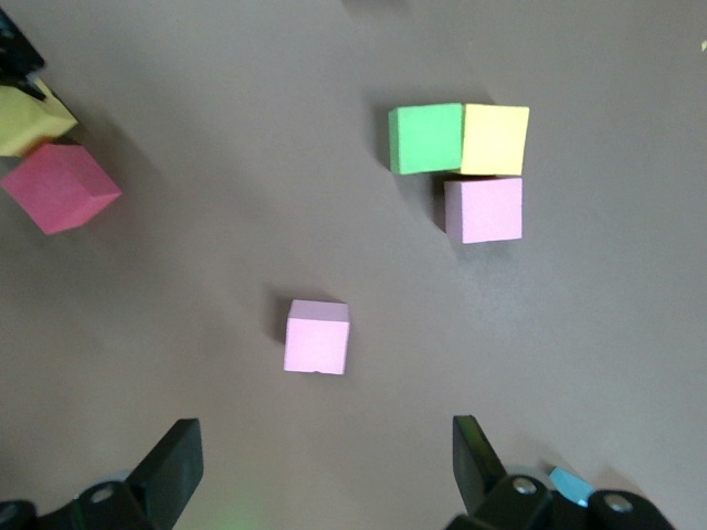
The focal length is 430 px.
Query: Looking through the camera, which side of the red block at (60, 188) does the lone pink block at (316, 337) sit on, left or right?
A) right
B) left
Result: A) right
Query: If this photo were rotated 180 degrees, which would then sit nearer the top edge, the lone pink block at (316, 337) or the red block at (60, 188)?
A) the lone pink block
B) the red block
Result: A) the lone pink block
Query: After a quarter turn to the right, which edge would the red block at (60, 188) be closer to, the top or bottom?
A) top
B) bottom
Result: A) top
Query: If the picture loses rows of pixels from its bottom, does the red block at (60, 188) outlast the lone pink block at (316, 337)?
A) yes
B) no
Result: A) yes
